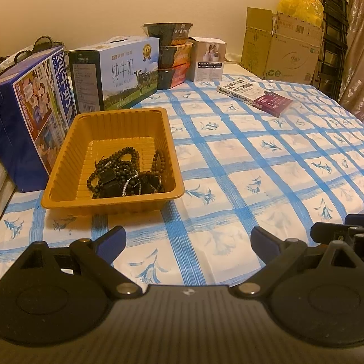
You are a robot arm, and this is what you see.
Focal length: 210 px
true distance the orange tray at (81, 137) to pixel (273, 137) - 48.9 centimetres
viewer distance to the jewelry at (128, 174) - 34.9 centimetres
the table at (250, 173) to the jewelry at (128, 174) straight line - 24.3 centimetres
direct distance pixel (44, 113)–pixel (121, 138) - 19.6 centimetres
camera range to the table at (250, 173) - 41.6 centimetres
